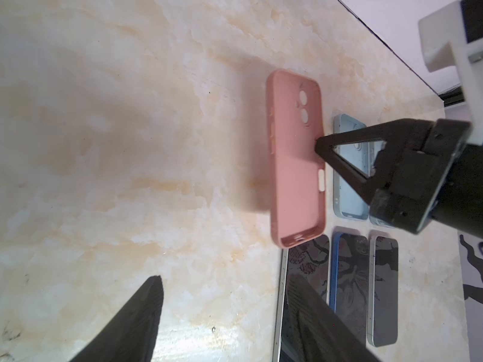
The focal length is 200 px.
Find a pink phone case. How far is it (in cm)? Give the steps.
Location: (298, 186)
Edge pixels: (293, 73), (299, 243)
Size in pixels = sqrt((299 - 293)^2 + (243 - 73)^2) = 170 px
Physical size ≈ 15.6 cm
Distance from the camera = focal length * physical size / size in pixels = 200 * 15.6 / 170 = 18.4 cm
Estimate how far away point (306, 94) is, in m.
0.21
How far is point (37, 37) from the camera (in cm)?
14.8
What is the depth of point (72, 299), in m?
0.14
